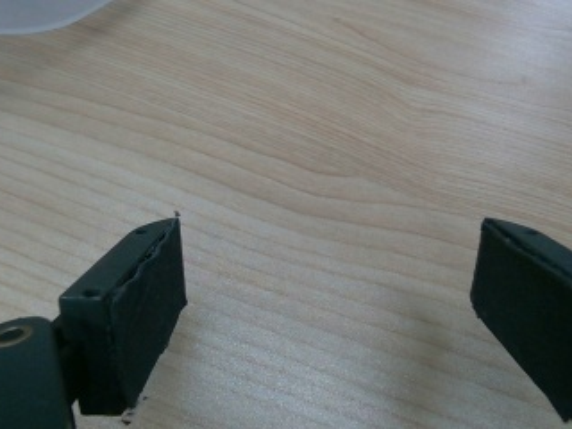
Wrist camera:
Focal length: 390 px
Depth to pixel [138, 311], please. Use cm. 6.8 centimeters
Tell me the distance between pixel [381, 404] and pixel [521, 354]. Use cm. 3.5 centimeters
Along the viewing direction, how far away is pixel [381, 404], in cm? 9.4 centimeters
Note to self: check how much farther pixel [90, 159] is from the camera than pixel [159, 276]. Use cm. 4.9 centimeters
